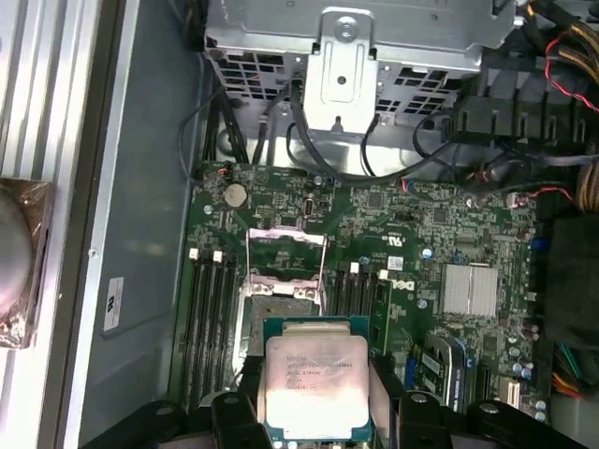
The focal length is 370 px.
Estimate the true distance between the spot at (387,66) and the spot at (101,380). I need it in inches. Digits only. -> 11
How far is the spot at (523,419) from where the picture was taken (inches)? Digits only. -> 4
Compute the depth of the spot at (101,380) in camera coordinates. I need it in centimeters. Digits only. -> 21
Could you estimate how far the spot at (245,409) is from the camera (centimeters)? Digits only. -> 11
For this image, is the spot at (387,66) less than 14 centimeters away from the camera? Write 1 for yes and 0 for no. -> 0
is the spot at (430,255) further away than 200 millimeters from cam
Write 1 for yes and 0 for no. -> 1
